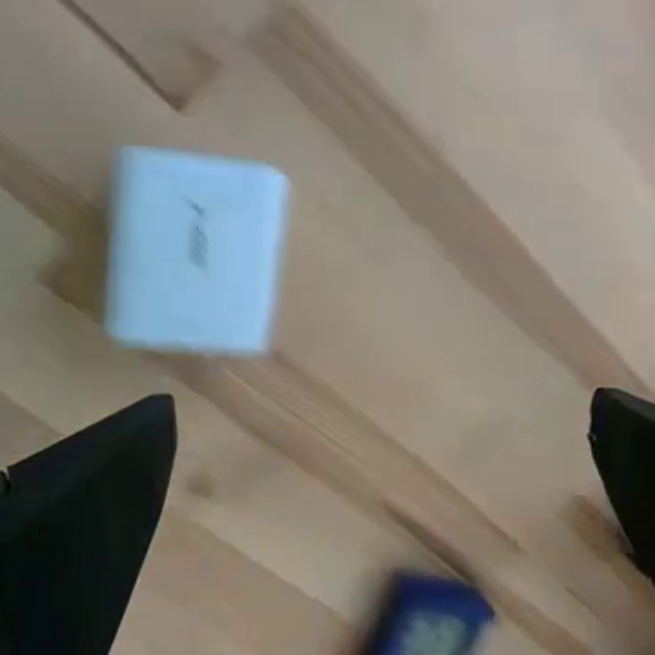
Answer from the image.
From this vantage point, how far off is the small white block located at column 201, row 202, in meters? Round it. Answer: approx. 0.13 meters
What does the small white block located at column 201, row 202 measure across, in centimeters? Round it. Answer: approx. 4 centimeters
